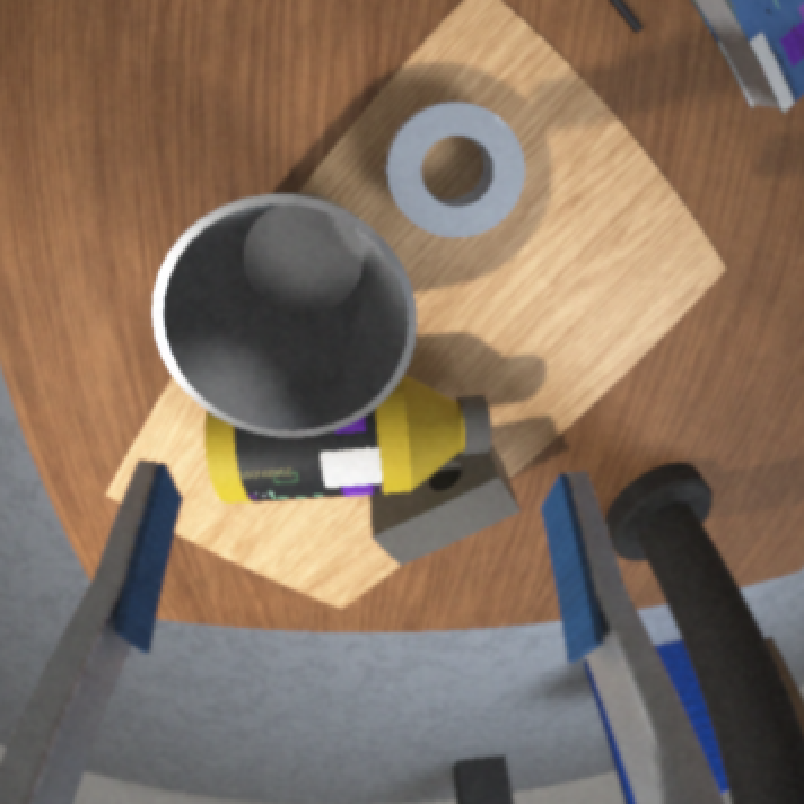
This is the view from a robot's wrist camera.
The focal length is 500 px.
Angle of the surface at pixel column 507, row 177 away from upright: 89°
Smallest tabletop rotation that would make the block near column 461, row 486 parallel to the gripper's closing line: 35°
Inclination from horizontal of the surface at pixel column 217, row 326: 80°
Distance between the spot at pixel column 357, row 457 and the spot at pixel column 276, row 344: 63 mm
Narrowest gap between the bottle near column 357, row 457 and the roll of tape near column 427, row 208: 70 mm
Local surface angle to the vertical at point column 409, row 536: 89°
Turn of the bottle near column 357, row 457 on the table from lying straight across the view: 3°
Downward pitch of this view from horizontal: 56°
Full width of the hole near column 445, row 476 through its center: 22 mm
